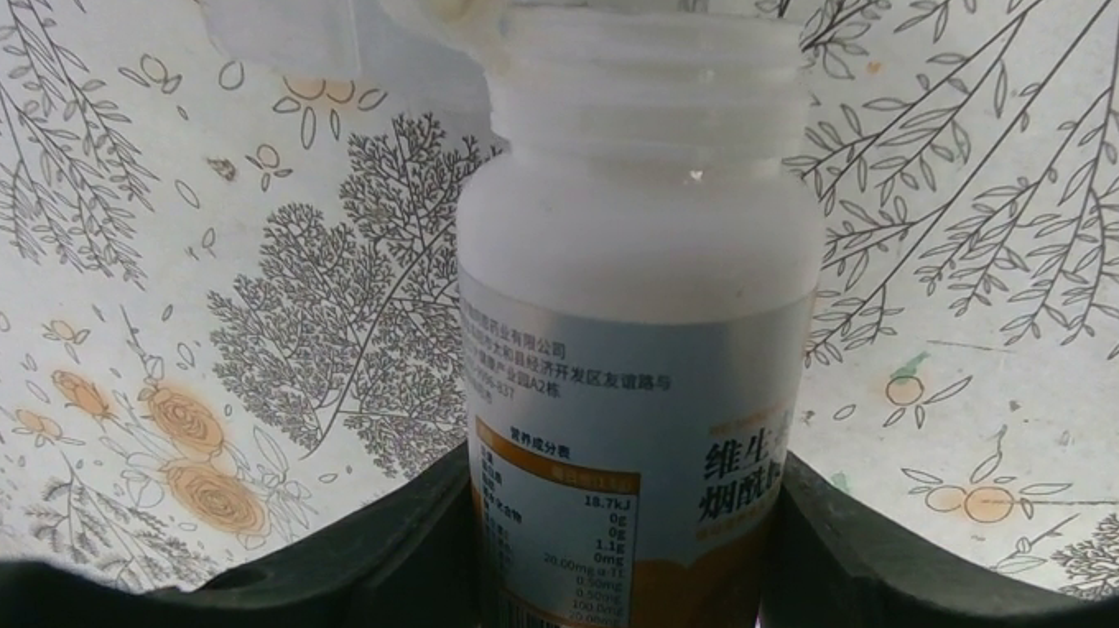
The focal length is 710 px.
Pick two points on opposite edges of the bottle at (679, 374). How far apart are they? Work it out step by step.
Physical size ≈ 4.5 cm
Edges: (465, 364), (799, 380)
Size in the image = √((799 - 465)² + (380 - 364)²) = 334 px
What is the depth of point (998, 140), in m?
0.12
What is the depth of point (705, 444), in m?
0.09
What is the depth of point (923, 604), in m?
0.06
